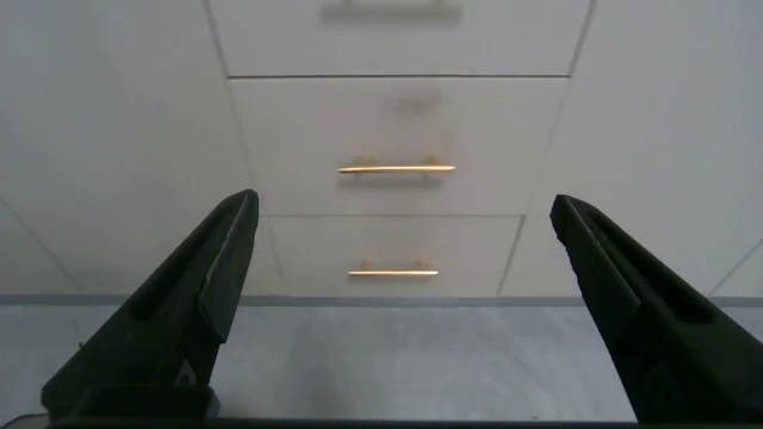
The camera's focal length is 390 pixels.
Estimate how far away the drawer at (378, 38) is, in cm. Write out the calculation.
True size ≈ 35.6 cm
Edge pixels: (221, 38), (577, 38)
Apparent size = 577 − 221 = 356 px
Depth = focal length × true size ÷ apparent size = 390 × 35.6 ÷ 356 = 39.0 cm
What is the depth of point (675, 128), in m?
0.460
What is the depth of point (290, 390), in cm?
67.9
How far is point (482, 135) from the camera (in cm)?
46.6
